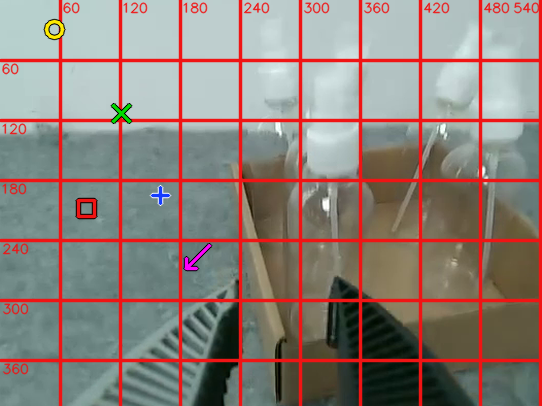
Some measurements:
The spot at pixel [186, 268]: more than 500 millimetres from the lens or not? no
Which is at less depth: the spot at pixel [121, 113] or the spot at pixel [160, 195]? the spot at pixel [160, 195]
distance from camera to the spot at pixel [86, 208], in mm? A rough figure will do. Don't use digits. three hundred forty-four millimetres
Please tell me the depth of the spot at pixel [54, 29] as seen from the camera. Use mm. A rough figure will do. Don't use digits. four hundred thirty-five millimetres
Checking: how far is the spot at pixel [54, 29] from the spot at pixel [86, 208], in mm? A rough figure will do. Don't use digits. one hundred ninety-six millimetres
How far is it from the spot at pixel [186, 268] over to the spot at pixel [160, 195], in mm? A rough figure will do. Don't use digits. eighty-two millimetres
